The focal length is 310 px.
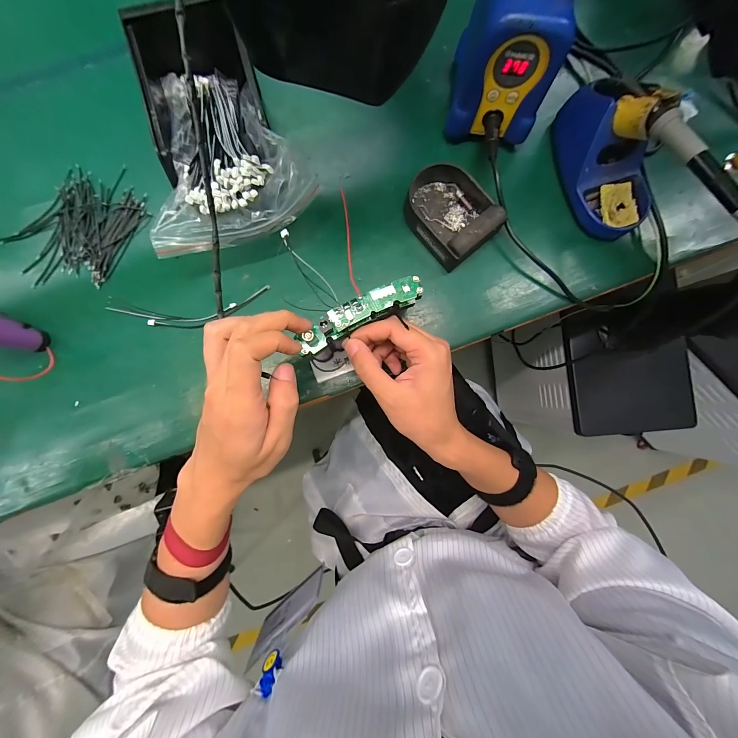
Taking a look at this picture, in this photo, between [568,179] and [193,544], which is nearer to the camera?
[193,544]

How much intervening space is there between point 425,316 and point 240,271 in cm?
21.4

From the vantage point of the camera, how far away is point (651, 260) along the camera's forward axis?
1.204 ft

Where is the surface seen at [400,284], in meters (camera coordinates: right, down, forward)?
(0.027, -0.071, 0.261)

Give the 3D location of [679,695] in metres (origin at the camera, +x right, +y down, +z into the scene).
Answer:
(0.166, 0.175, 0.167)

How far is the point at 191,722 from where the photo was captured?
0.23 meters

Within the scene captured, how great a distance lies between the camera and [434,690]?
195 millimetres

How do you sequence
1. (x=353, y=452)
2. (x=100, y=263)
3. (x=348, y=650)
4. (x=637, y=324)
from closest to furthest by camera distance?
1. (x=348, y=650)
2. (x=100, y=263)
3. (x=353, y=452)
4. (x=637, y=324)

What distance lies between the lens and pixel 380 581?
294 millimetres

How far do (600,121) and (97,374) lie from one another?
0.58 m

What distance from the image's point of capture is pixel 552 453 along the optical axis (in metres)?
1.10

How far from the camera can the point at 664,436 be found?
1102 millimetres

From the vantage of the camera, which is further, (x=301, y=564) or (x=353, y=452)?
(x=301, y=564)

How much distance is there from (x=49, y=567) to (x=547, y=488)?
71.4 centimetres

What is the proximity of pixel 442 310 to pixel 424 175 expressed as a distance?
0.15m

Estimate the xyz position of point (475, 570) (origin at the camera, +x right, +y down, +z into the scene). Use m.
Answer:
(0.105, 0.199, 0.307)

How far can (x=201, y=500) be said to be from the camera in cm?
24.9

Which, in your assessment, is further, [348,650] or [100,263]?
[100,263]

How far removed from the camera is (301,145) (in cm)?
36.8

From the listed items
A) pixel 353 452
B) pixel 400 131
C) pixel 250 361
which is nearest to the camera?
pixel 250 361

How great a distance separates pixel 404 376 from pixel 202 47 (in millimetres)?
418

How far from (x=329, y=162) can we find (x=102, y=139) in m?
0.27

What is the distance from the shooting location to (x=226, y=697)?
0.25 m
